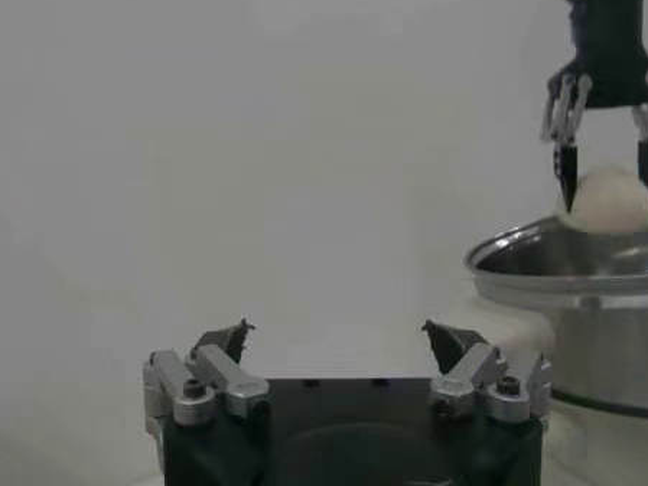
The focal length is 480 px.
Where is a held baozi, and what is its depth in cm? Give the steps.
Location: (611, 201)
Edge pixels: (610, 163), (610, 232)
Span in the image = 232 - 163 = 69 px
Actual span ~ 5.8 cm
Distance from the camera = focal length * actual span / span in the image = 480 * 5.8 / 69 = 40.3 cm
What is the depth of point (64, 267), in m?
0.63
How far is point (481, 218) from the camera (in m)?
0.68
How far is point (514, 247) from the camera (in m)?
0.43
